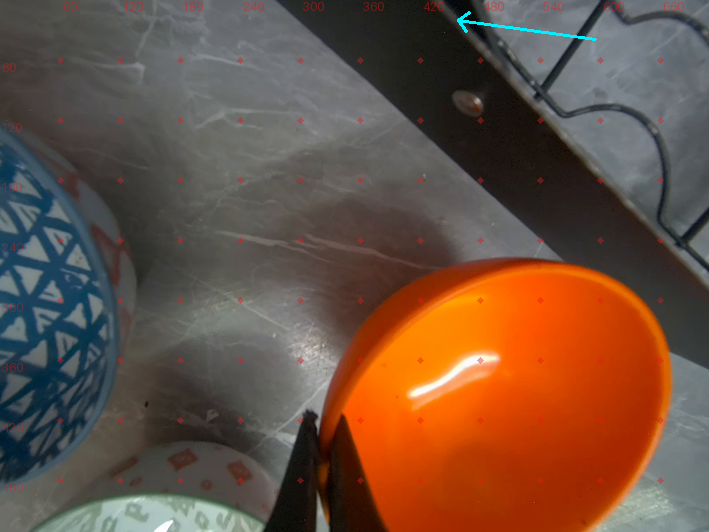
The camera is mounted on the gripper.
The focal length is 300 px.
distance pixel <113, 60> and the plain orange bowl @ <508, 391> That's roughly 8.0 in.
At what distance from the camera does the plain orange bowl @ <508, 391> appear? It's about 5.3 in away.
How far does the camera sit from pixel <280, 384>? Depth: 6.0 in.
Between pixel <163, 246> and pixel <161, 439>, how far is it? Best guess: 3.9 in.
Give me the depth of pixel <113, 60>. It's 4.2 in away.
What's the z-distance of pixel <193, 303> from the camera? Approximately 5.3 in.
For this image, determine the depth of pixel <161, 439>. Roughly 5.9 in.
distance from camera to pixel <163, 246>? Roughly 5.0 in from the viewpoint.
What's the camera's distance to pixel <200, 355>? Estimated at 5.6 in.
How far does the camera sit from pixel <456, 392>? The camera is 5.3 in from pixel <456, 392>.
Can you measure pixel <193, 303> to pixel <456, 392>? Around 4.9 in.
